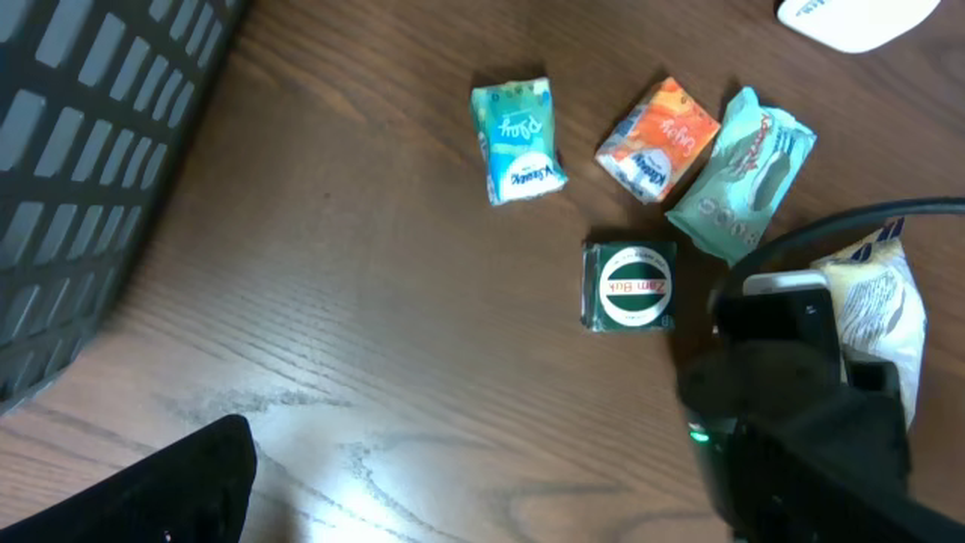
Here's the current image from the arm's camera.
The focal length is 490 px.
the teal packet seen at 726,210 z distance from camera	341 millimeters
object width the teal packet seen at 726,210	54 millimeters
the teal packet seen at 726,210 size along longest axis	112 millimeters
